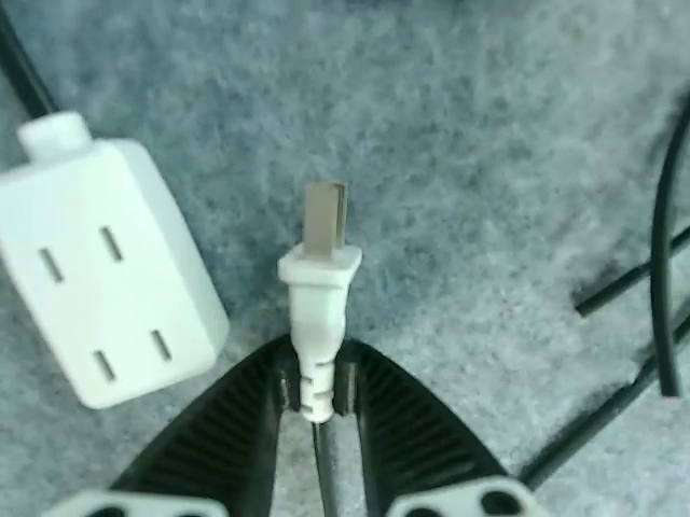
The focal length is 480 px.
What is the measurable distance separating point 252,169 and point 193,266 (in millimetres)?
24

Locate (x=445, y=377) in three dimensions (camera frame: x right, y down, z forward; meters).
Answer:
(0.023, 0.031, 0.126)

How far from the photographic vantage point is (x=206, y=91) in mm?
101

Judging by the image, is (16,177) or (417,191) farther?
(417,191)

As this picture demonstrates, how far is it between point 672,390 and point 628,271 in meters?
0.033

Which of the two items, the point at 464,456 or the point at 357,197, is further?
the point at 357,197

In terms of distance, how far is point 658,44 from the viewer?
107 millimetres

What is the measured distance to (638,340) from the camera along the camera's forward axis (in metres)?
0.129

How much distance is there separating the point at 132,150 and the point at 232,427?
5.6 cm

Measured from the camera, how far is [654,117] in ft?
0.367

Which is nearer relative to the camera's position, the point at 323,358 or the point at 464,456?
the point at 464,456

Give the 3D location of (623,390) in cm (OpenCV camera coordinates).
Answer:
(7.1, 3.5, 13.0)

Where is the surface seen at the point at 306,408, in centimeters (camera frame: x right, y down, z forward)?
(-1.2, 3.4, 11.2)

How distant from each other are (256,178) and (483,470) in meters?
0.073

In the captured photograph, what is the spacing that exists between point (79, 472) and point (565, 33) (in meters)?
0.155

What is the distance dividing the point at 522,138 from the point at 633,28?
0.107 feet

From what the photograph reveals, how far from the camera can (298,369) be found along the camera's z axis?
10.9 centimetres

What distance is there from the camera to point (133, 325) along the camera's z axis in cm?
9.3

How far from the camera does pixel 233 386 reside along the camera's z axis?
0.102 m

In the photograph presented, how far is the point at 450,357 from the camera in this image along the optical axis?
0.124 meters

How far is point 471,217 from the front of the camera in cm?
11.4
